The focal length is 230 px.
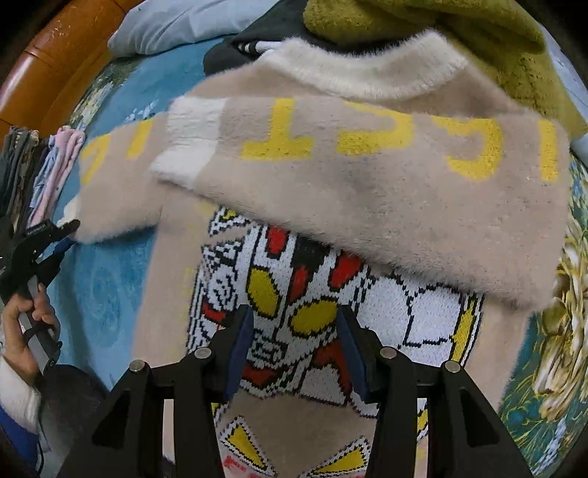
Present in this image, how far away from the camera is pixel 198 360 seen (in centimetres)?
7.1

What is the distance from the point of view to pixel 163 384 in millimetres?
61

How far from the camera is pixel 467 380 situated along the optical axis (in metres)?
0.05

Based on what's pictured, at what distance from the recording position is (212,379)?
0.218 ft

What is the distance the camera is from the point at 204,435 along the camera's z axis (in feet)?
0.13

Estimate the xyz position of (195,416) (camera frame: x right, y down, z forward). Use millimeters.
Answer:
(-27, 45, 46)

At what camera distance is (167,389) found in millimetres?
61

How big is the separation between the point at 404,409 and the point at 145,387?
0.08 metres

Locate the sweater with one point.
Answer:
(257, 294)

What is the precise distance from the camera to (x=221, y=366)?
0.239 ft

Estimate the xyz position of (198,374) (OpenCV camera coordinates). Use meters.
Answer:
(-0.032, 0.042, 0.064)

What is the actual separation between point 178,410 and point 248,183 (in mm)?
137

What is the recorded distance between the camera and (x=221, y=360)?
76 millimetres

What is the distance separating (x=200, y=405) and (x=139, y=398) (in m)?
0.02

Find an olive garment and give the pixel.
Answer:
(490, 46)
